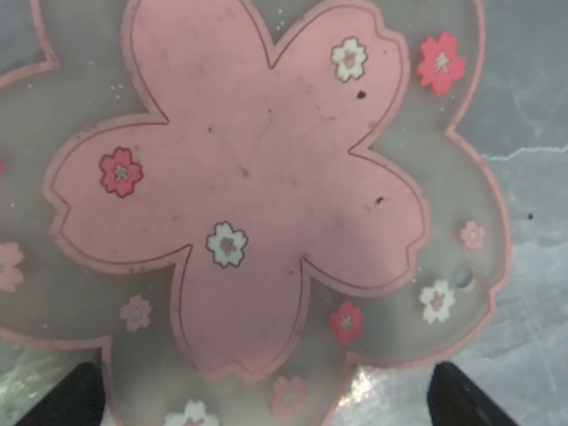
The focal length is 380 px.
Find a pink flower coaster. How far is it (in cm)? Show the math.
Pixel: (234, 202)
Edge pixels: (26, 66), (494, 295)
Apparent size = sqrt((494 - 26)**2 + (295 - 66)**2) = 521 px
Real size ~ 14.2 cm
Depth = focal length * real size / apparent size = 380 * 14.2 / 521 = 10.4 cm
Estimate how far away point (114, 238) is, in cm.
9.7
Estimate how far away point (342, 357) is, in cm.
10.8
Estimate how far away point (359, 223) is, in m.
0.107
